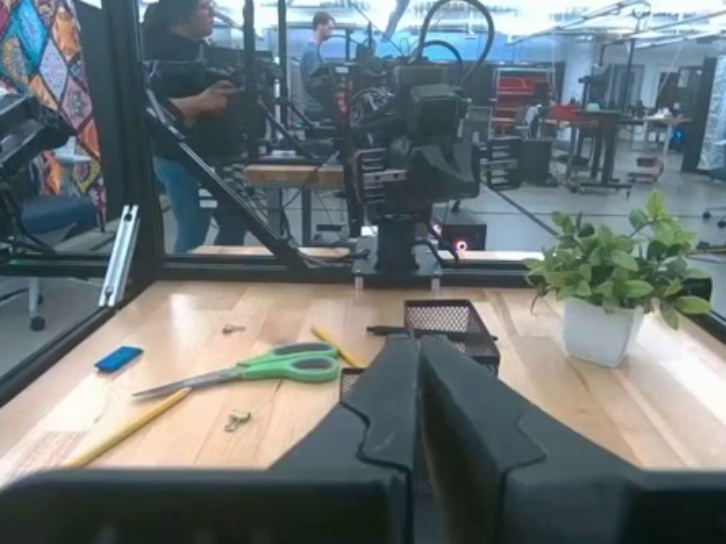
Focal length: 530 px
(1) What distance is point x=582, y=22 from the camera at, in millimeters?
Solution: It's about 4249 mm away.
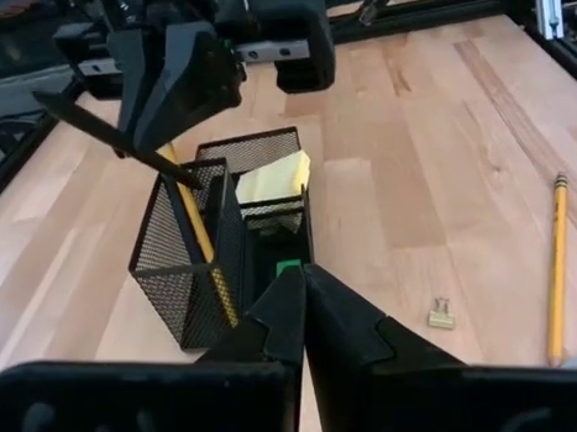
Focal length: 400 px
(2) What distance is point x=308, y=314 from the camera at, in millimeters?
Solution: It's about 86 mm away.
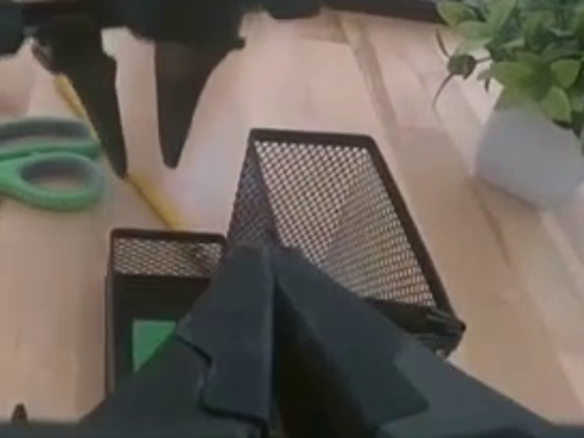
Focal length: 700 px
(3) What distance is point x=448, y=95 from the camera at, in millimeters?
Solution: It's about 539 mm away.
